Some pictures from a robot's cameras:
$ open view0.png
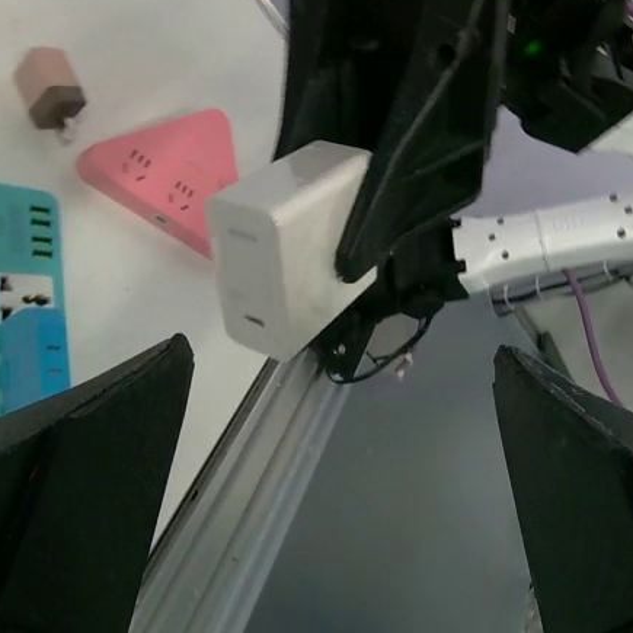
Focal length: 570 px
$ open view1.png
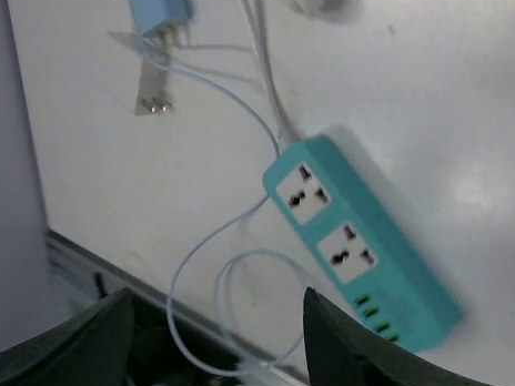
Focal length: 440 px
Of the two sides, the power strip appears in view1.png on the right.
